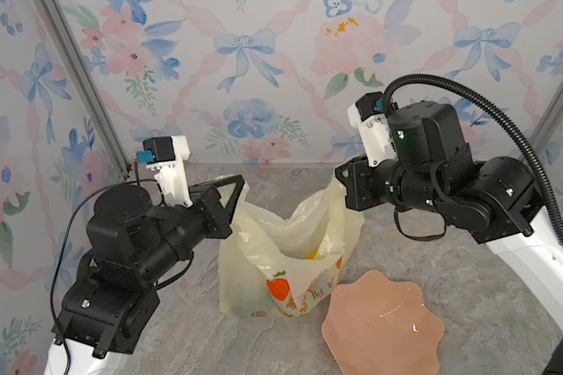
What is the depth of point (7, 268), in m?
0.772
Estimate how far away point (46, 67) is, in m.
0.915
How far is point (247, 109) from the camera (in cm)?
113.7
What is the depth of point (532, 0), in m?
0.920
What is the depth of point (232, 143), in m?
1.229
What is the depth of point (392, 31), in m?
0.975
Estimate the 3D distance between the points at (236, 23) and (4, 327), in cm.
77.8
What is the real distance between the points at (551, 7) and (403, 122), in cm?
75.4
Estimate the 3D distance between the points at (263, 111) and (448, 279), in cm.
64.8
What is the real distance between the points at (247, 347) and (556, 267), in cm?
65.5
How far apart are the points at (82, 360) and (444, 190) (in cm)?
40.8
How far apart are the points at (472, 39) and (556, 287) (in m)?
0.764
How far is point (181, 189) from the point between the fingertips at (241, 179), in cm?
10.9
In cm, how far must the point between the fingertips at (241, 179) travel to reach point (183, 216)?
12.0
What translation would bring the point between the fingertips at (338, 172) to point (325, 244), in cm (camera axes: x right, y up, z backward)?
-1.2, -12.1, -10.8
